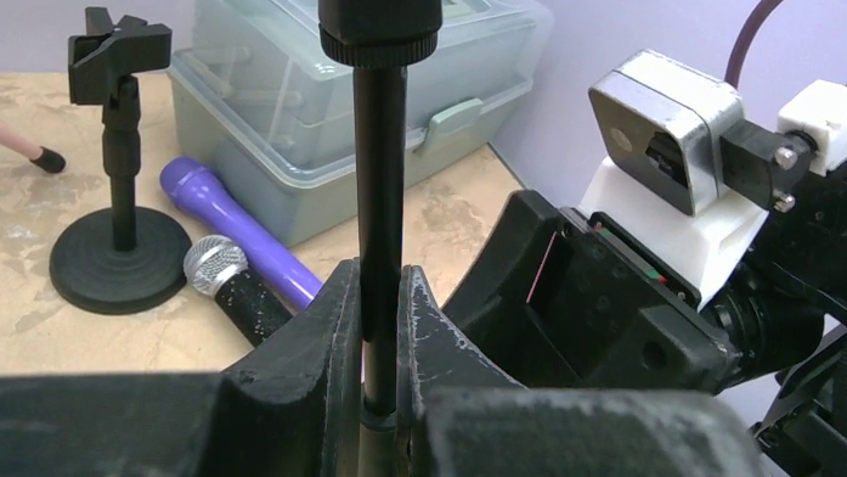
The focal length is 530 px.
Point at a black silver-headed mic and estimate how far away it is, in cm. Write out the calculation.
Position in the image: (220, 273)
Edge pixels: (219, 305), (253, 270)
Size in pixels = √((253 − 219)² + (305 − 270)²) = 49 px
Actual size ≈ 3.8 cm
Distance = focal length × actual size / size in pixels = 530 × 3.8 / 49 = 41.1 cm
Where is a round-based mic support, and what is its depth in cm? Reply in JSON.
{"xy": [119, 248], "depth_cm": 43.4}
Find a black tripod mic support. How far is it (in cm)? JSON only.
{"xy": [379, 155], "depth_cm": 10.7}
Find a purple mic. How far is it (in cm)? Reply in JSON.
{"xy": [240, 231], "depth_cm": 47.5}
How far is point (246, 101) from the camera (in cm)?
44.7
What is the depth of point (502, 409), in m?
0.03
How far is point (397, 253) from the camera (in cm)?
12.1
